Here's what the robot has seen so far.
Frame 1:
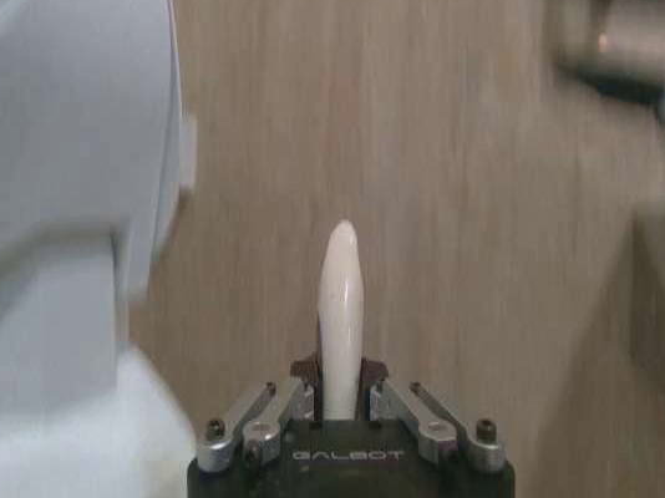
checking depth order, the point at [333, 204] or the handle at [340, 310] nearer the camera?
the handle at [340, 310]
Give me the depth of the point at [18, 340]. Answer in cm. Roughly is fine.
approximately 22 centimetres
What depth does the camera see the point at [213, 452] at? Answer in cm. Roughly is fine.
approximately 12 centimetres
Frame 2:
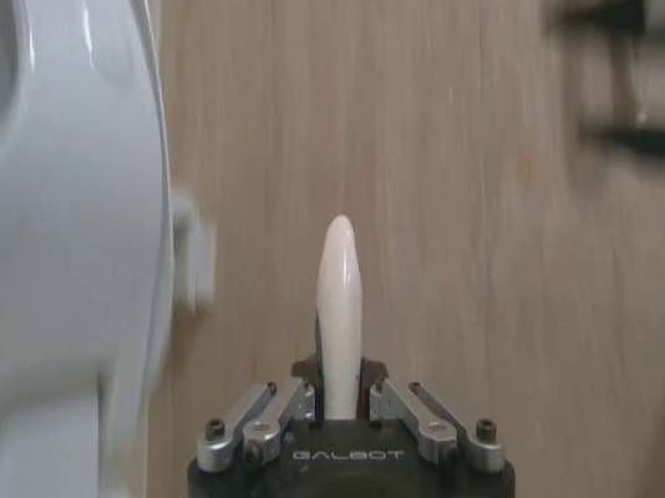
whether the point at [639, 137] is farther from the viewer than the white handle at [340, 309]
yes
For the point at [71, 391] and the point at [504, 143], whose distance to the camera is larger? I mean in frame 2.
the point at [504, 143]
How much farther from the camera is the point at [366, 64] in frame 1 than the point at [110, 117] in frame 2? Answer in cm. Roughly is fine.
21 centimetres
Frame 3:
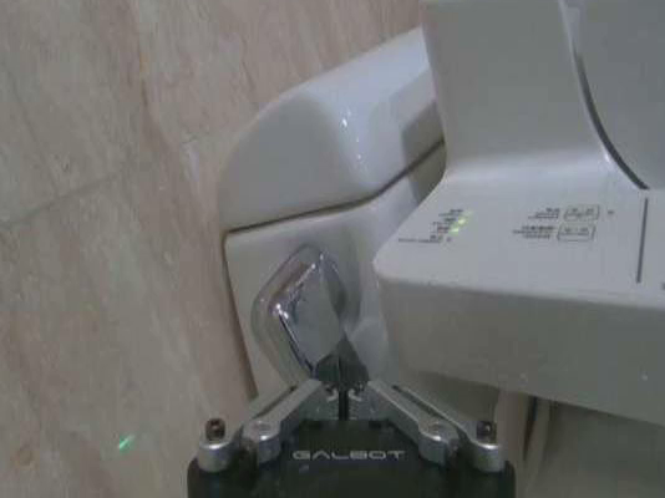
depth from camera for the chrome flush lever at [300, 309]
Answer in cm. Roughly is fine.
approximately 25 centimetres
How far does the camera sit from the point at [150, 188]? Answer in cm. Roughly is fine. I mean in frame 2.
approximately 26 centimetres
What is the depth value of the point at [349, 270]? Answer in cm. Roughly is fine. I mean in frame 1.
approximately 19 centimetres
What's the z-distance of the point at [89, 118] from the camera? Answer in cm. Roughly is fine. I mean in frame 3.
approximately 34 centimetres
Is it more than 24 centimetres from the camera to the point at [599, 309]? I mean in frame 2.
yes
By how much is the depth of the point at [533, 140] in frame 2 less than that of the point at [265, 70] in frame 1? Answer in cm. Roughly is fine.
13 centimetres
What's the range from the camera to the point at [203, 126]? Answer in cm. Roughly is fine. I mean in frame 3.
approximately 42 centimetres
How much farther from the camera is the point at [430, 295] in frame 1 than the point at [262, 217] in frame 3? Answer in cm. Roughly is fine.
9 centimetres
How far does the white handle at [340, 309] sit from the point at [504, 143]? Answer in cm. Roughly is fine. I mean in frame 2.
approximately 28 centimetres
